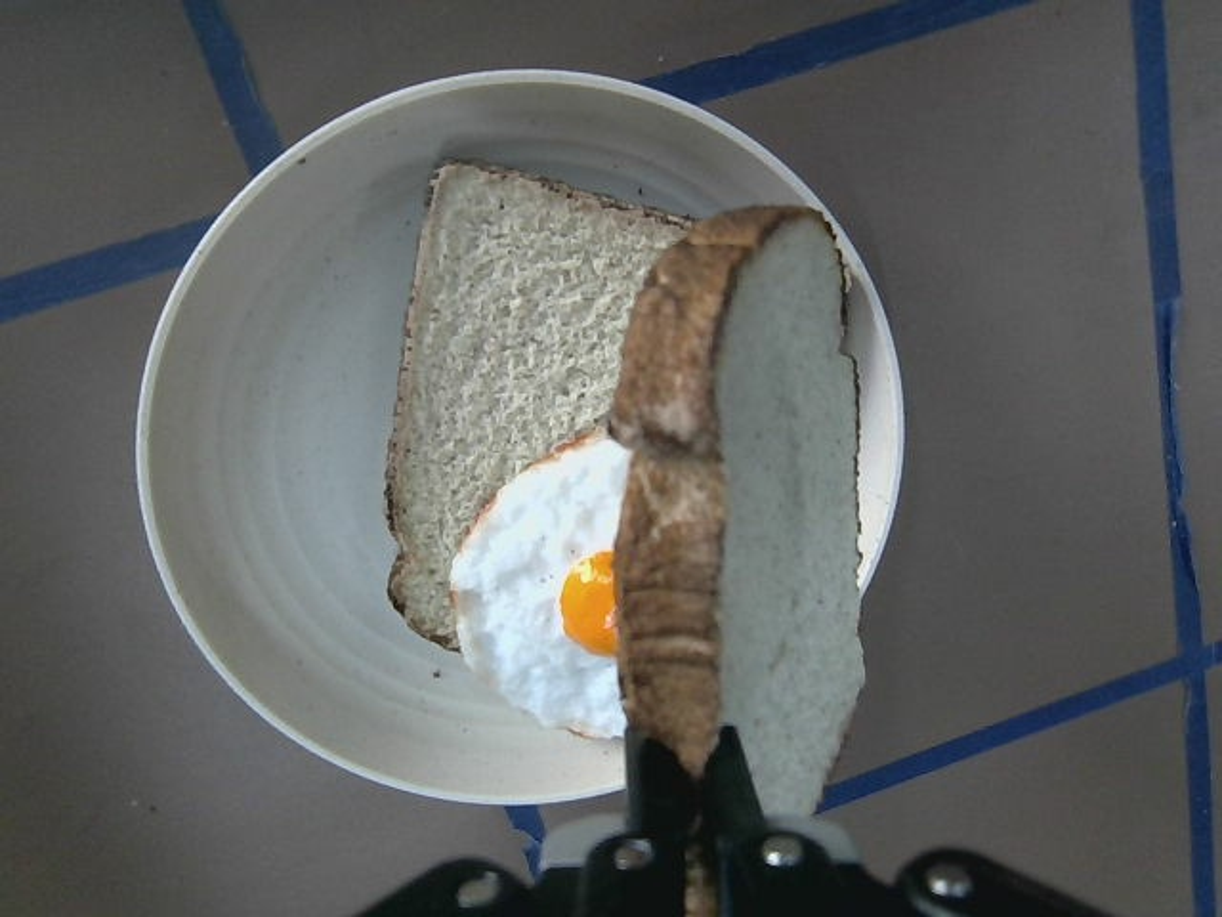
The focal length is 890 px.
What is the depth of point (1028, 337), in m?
0.27
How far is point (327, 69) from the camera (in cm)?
22.1
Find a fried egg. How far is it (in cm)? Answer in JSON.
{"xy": [531, 587], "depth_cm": 24.1}
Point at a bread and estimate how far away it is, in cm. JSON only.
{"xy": [531, 266], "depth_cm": 22.2}
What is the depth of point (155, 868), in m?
0.28
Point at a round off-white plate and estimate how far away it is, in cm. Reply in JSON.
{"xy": [273, 358], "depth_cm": 22.9}
